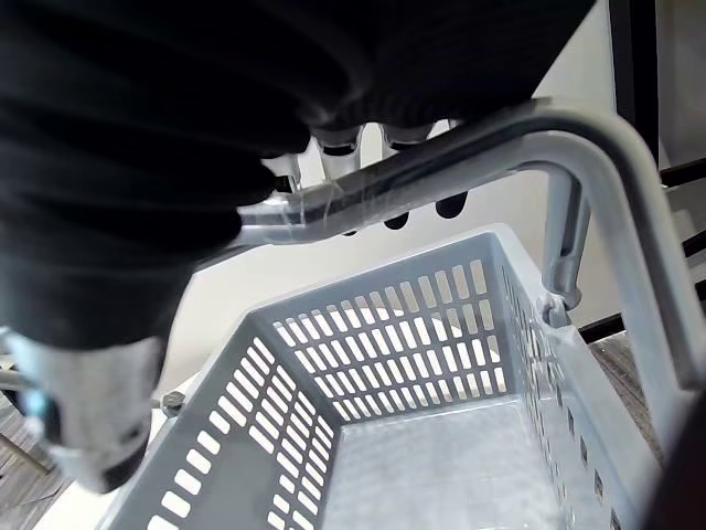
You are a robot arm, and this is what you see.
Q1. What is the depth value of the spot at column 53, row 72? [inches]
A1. 1.7 inches

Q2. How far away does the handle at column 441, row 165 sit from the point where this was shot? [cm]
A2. 7.7 centimeters

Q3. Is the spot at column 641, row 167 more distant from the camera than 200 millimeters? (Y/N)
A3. N

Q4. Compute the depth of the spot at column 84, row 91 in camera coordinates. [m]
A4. 0.046 meters

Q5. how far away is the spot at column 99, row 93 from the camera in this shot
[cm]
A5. 4.6 centimeters

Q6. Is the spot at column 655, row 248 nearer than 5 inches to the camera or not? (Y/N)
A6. Y

